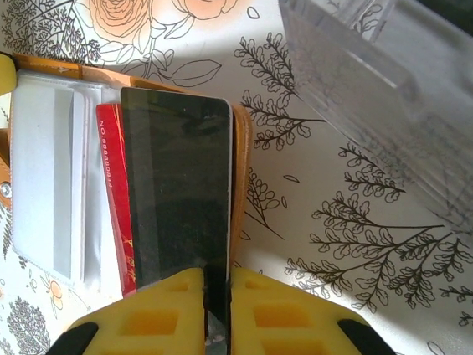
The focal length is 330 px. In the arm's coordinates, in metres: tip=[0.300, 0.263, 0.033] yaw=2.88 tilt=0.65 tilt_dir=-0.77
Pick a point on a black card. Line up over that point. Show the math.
Black card: at (177, 177)
Where the gripper would land: (251, 256)
Offset right in the picture ≈ -0.014 m
Offset up in the picture ≈ 0.029 m
Picture right, in the arm's axes = (cos(yaw), sin(yaw)) = (cos(2.88), sin(2.88)) = (-0.966, 0.259)
Picture up, in the arm's axes = (-sin(yaw), cos(yaw)) = (-0.259, -0.966)
Move = offset right · picture right + offset up · picture up = -0.014 · (-0.966, 0.259) + 0.029 · (-0.259, -0.966) = (0.006, -0.032) m
New position = tip + move = (0.300, 0.263) + (0.006, -0.032) = (0.306, 0.231) m
Length of the move = √(0.006² + (-0.032)²) = 0.033 m
Lined up already (within 0.02 m)? 0.033 ≥ 0.02, so no
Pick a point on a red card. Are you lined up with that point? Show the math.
Red card: at (110, 202)
Where the gripper would land: (251, 256)
Offset right in the picture ≈ -0.055 m
Offset up in the picture ≈ 0.014 m
Picture right, in the arm's axes = (cos(yaw), sin(yaw)) = (cos(2.88), sin(2.88)) = (-0.966, 0.259)
Picture up, in the arm's axes = (-sin(yaw), cos(yaw)) = (-0.259, -0.966)
Move = offset right · picture right + offset up · picture up = -0.055 · (-0.966, 0.259) + 0.014 · (-0.259, -0.966) = (0.050, -0.028) m
New position = tip + move = (0.300, 0.263) + (0.050, -0.028) = (0.350, 0.235) m
Length of the move = √(0.050² + (-0.028)²) = 0.057 m
Lined up (within 0.02 m)? 0.057 ≥ 0.02, so no
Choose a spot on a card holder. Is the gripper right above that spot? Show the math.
Card holder: at (49, 69)
Where the gripper would land: (251, 256)
Offset right in the picture ≈ -0.099 m
Offset up in the picture ≈ 0.070 m
Picture right, in the arm's axes = (cos(yaw), sin(yaw)) = (cos(2.88), sin(2.88)) = (-0.966, 0.259)
Picture up, in the arm's axes = (-sin(yaw), cos(yaw)) = (-0.259, -0.966)
Move = offset right · picture right + offset up · picture up = -0.099 · (-0.966, 0.259) + 0.070 · (-0.259, -0.966) = (0.078, -0.093) m
New position = tip + move = (0.300, 0.263) + (0.078, -0.093) = (0.378, 0.170) m
Length of the move = √(0.078² + (-0.093)²) = 0.121 m
Lined up (within 0.02 m)? 0.121 ≥ 0.02, so no
